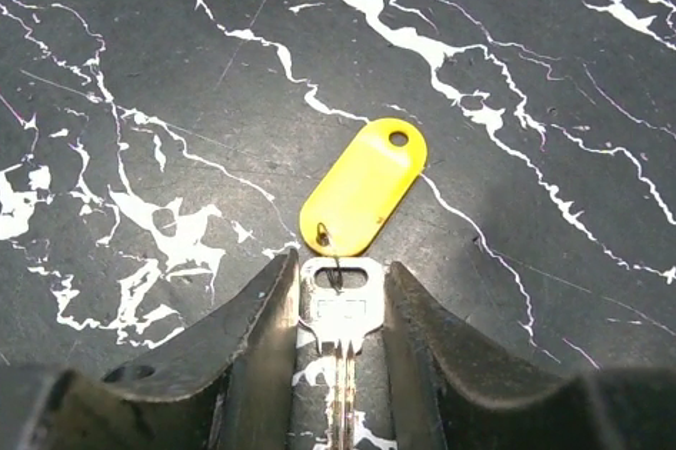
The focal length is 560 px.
Measured sideways from the fingers, the position of the silver key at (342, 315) is 0.001 m right.
The camera sees the silver key at a depth of 0.151 m.
